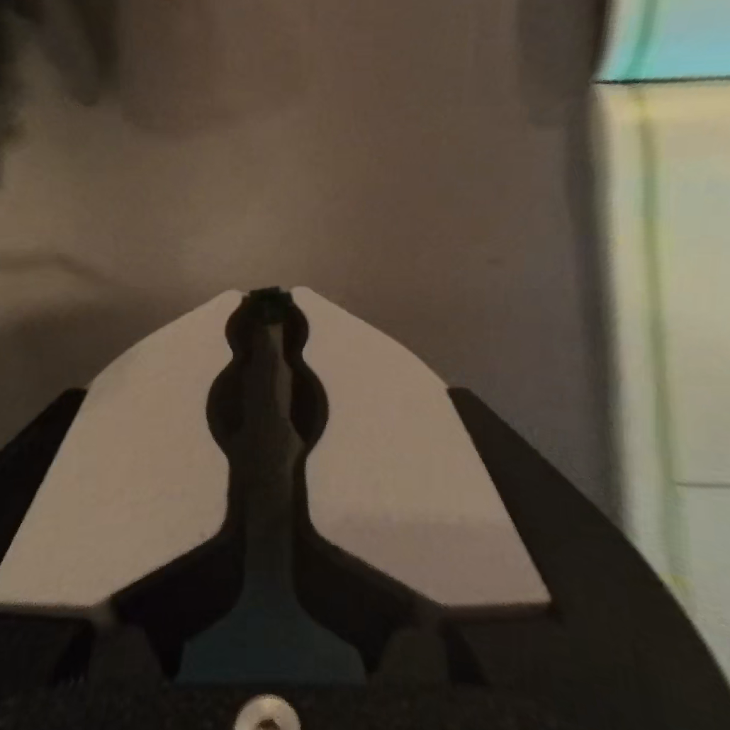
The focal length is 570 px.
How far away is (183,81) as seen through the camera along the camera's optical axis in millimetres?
150

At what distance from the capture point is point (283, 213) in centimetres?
15.0

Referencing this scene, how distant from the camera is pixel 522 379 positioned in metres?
0.151

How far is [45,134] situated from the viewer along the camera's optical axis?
14.5 centimetres

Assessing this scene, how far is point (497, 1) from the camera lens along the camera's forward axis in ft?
0.523

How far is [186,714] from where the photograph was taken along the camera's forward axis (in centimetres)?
5.0

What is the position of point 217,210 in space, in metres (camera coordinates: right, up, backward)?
(-0.042, 0.043, -0.148)

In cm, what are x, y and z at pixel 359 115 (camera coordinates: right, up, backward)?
(-0.3, 6.9, -15.4)

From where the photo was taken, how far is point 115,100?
0.148 metres

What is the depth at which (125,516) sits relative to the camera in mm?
70

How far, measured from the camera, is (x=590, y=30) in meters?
0.161

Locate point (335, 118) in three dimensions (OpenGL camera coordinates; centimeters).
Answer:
(-1.0, 6.8, -15.3)
